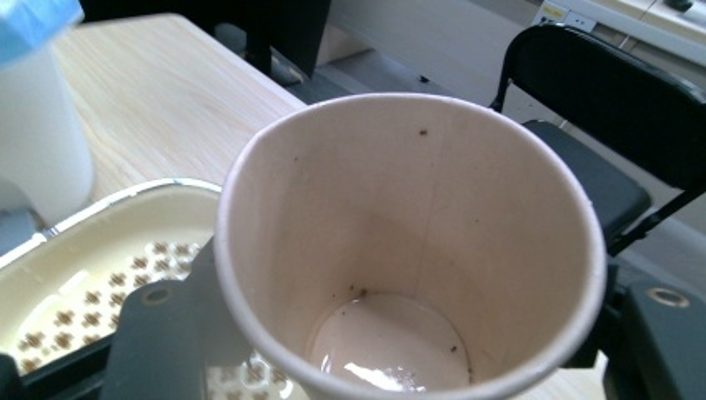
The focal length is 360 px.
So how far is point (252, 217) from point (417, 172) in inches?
Around 2.3 inches

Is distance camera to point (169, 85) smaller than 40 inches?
Yes

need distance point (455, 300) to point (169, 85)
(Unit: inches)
Around 18.6 inches

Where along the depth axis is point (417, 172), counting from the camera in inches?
Around 4.8 inches

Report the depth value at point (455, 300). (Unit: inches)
Around 5.8 inches

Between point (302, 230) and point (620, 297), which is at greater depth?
Point (302, 230)

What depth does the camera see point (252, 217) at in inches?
Around 3.3 inches

